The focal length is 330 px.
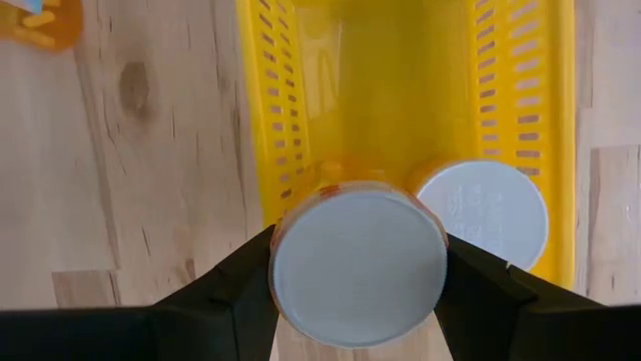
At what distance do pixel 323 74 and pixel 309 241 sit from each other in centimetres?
11.4

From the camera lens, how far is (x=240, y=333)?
6.4cm

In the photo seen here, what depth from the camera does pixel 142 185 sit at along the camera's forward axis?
0.183 meters

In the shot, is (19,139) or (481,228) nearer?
(481,228)

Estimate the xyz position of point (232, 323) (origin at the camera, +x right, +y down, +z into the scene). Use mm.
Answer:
(-17, 26, 60)

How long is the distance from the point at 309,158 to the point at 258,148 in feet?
0.186

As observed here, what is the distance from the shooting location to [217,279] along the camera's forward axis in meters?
0.069

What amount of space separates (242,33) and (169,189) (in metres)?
0.106

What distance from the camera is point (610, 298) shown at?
180 millimetres

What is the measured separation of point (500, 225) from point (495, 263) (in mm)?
38

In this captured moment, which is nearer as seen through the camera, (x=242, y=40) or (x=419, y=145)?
(x=242, y=40)

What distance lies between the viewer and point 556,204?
4.65 inches

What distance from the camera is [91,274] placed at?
191 mm

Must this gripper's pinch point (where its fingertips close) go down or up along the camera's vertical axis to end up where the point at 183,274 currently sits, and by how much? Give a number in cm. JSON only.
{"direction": "down", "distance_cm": 3.6}

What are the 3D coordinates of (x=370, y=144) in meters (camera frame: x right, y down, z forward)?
(0.023, -0.019, 0.173)

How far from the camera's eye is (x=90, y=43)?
17.4 centimetres

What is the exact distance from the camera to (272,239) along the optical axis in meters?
0.085

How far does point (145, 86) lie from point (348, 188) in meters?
0.150

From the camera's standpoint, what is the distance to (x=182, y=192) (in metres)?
0.183

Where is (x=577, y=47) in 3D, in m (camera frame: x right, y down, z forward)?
(0.128, -0.068, 0.164)

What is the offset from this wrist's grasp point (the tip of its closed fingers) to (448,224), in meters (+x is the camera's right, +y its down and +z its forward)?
(0.030, -0.004, 0.000)

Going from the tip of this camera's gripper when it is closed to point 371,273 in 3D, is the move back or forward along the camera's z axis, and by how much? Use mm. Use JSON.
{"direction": "back", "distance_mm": 26}

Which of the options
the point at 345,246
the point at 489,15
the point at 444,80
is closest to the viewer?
the point at 345,246

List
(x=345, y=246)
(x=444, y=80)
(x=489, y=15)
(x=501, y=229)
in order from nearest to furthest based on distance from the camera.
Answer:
(x=345, y=246), (x=501, y=229), (x=489, y=15), (x=444, y=80)

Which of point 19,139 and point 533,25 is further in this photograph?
point 19,139

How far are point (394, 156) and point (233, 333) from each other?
131mm

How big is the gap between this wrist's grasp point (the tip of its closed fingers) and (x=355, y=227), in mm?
31
